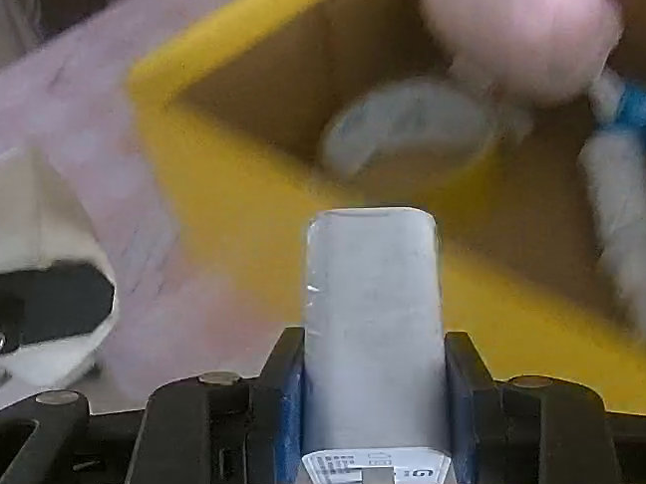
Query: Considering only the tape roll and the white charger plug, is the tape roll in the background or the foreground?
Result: The background
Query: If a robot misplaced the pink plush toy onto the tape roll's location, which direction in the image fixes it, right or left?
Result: Right
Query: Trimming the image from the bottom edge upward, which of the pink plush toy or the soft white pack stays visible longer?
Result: The pink plush toy
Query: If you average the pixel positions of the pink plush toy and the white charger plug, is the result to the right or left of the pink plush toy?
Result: Left
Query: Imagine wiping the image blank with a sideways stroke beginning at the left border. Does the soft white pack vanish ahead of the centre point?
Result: Yes
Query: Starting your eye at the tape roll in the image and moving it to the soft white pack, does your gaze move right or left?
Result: Left
